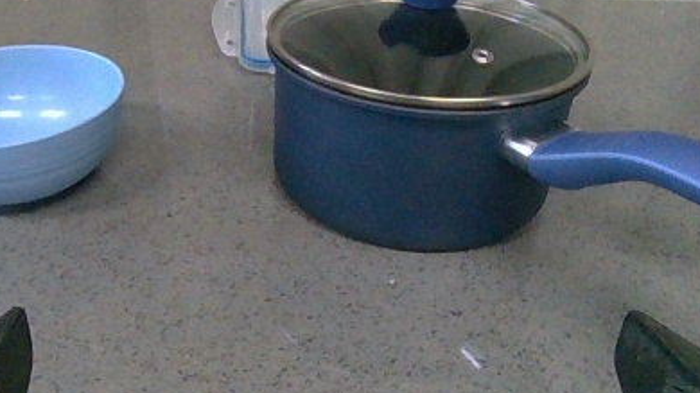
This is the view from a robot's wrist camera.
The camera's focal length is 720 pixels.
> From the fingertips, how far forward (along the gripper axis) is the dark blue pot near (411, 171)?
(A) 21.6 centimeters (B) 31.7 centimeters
(A) 21.6 centimeters
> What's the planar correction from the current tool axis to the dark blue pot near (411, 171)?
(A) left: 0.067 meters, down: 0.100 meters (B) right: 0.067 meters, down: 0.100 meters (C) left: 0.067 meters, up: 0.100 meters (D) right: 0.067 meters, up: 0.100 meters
(B) right: 0.067 meters, down: 0.100 meters
